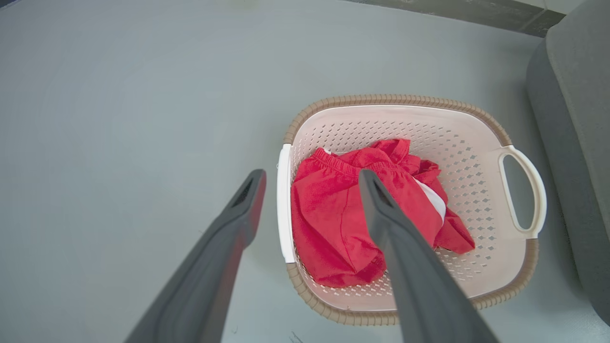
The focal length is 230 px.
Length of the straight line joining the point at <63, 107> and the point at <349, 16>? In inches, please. Approximately 20.8 inches.
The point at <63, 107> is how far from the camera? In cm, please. It's roughly 34.3 centimeters from the lens.
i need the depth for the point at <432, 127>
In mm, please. 316 millimeters.
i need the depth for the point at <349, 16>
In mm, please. 468 millimeters from the camera.
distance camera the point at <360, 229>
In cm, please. Roughly 26.3 centimeters.
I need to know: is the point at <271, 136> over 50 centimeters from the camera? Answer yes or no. No.
